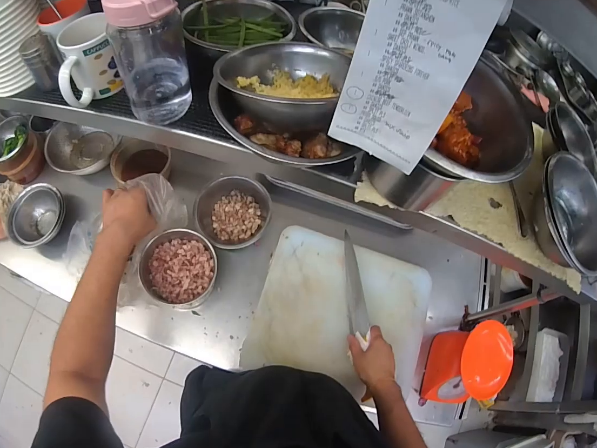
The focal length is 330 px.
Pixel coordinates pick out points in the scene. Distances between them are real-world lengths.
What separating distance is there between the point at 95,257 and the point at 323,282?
470 mm

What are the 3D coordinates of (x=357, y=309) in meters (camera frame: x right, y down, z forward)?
(0.133, 0.182, 0.700)

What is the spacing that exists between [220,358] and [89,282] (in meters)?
0.346

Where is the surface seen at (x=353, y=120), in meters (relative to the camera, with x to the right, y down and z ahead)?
(0.047, -0.082, 0.257)

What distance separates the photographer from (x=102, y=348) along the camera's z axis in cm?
38.8

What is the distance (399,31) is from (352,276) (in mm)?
590

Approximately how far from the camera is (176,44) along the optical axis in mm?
294

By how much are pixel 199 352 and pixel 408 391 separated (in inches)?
19.33

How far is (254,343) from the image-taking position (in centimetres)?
65.9

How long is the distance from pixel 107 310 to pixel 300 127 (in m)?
0.367

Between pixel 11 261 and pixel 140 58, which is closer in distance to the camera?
pixel 140 58

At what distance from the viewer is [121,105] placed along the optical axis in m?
0.365

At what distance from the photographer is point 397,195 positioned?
0.370 m

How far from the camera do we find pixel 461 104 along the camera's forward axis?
0.991 feet

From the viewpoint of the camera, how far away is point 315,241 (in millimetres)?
757

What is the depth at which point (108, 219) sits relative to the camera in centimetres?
48.5

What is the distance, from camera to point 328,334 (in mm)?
679

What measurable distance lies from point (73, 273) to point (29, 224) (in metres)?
0.250

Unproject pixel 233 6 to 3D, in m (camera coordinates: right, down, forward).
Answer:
(-0.080, -0.330, 0.419)
